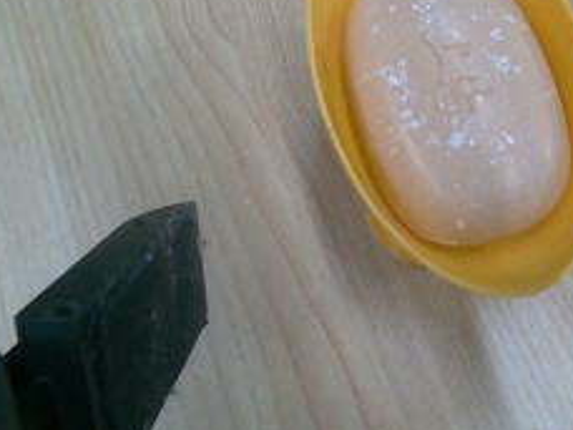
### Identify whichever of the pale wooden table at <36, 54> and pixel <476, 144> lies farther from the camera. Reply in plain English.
The pale wooden table at <36, 54> is the farther one.

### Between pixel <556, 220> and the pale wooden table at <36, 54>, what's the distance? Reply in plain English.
Roughly 20.3 cm.

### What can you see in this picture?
A bar of soap in a yellow dish and a dark gripper finger are visible over a pale wood-grain surface.

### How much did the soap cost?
Can't tell from the photo.

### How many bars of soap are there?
Just one.

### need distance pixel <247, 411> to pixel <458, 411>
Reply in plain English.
Looks like 6.8 cm.

